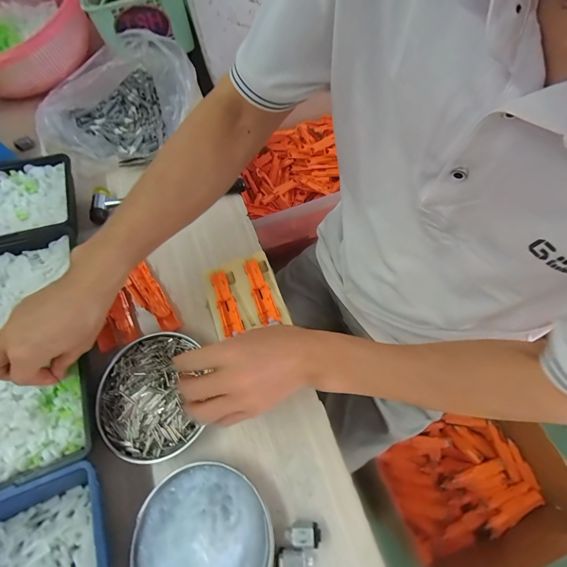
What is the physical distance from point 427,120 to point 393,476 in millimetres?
697

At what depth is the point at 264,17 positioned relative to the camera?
24.2cm

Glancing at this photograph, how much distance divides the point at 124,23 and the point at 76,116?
0.212 m

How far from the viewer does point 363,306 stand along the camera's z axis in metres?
0.429

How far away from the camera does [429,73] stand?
0.674ft

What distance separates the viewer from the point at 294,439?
32.5cm

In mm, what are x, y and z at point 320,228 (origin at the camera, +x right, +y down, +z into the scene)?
(66, -99, 525)

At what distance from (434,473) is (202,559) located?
1.807ft

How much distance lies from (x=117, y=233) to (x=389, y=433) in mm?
435

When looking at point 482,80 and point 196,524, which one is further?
point 196,524

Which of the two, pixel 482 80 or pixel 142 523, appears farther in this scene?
pixel 142 523

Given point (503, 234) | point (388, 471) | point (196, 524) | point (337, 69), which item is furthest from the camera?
point (388, 471)

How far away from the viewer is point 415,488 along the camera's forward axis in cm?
62.0

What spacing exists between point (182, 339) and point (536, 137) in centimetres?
36.6

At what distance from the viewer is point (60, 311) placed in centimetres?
26.2

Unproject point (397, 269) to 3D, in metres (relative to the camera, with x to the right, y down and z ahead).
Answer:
(0.141, -0.018, 0.365)

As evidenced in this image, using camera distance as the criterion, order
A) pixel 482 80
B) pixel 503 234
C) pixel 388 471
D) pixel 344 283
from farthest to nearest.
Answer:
pixel 388 471, pixel 344 283, pixel 503 234, pixel 482 80

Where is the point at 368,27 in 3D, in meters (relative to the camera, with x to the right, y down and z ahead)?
(0.063, -0.192, 0.220)

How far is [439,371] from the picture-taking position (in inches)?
10.13

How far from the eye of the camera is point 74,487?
0.304m

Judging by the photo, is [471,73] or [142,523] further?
[142,523]

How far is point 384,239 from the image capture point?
35.8 centimetres

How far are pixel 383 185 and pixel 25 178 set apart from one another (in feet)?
1.678
